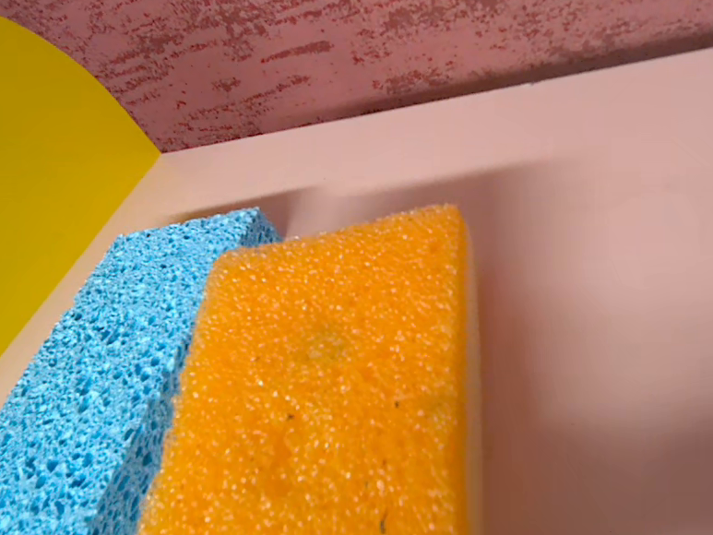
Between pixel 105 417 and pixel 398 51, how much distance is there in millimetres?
294

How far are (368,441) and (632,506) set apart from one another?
0.165 ft

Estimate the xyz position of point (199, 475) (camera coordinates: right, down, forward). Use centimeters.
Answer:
(-3.0, 3.9, 12.7)

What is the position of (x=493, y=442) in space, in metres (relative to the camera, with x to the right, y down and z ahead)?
(0.030, 0.036, 0.132)

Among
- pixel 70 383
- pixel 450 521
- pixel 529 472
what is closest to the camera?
pixel 450 521

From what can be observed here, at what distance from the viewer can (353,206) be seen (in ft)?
0.72

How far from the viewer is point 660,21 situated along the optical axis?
31.5cm

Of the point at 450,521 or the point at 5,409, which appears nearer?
the point at 450,521

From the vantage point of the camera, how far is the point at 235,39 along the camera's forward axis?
0.46m

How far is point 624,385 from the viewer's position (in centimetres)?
12.5

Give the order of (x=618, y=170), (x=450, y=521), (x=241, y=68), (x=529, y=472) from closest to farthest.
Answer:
(x=450, y=521) → (x=529, y=472) → (x=618, y=170) → (x=241, y=68)

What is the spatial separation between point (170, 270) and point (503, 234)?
11.5cm

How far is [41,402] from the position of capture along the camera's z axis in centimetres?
20.8

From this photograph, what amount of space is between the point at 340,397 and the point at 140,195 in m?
0.23

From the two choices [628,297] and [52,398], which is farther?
[52,398]

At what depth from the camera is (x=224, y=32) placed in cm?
45.8

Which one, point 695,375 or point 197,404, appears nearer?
point 695,375

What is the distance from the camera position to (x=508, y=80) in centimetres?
38.2

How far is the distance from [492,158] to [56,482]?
0.503 ft

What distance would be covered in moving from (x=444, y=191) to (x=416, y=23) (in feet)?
0.71

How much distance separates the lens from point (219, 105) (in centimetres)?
52.1

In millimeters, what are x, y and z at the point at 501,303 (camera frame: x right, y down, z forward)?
(38, 9, 156)

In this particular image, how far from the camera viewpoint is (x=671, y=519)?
0.10 meters
